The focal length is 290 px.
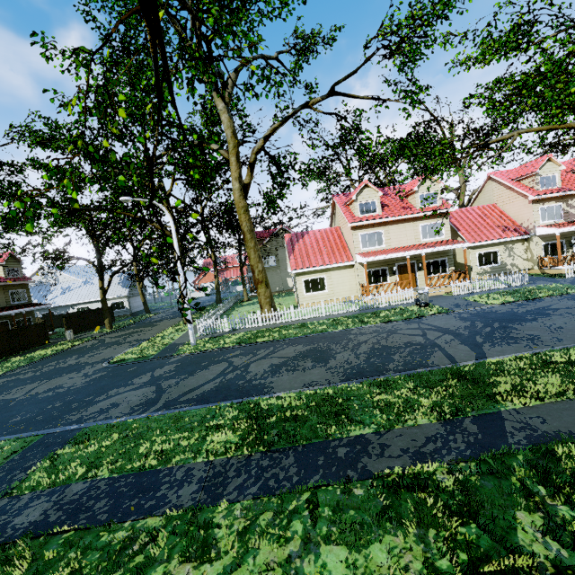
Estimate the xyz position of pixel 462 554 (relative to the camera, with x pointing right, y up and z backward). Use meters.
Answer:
(2.10, -3.21, -3.45)

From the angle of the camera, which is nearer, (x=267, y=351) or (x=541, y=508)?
(x=541, y=508)

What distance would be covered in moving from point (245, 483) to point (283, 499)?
0.86m

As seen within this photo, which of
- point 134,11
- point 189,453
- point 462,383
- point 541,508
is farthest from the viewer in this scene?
point 462,383

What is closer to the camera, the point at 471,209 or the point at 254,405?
the point at 254,405

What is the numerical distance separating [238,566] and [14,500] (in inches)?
210

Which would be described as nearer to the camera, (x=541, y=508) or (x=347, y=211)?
(x=541, y=508)

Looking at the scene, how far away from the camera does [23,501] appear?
5688 mm

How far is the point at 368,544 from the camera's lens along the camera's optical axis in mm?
3764

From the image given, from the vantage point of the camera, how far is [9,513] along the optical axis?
543 centimetres

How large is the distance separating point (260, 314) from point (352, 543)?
59.5ft

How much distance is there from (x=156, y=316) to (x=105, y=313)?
23.7 ft

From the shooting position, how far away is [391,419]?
6609mm

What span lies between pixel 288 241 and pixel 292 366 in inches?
644

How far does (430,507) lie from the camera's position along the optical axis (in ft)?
13.6

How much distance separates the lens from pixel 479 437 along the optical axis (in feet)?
18.1

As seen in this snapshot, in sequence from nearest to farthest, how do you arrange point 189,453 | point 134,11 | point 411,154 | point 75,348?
1. point 134,11
2. point 189,453
3. point 411,154
4. point 75,348

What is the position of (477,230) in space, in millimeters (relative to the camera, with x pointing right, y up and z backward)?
(16472, 4945, -24922)

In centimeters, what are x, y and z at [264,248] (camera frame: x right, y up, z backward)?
(-329, 561, -4128)

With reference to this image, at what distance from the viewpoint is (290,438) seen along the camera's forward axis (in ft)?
20.8

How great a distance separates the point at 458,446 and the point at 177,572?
4976mm

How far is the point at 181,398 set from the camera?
387 inches

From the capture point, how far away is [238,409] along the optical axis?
8.19 m
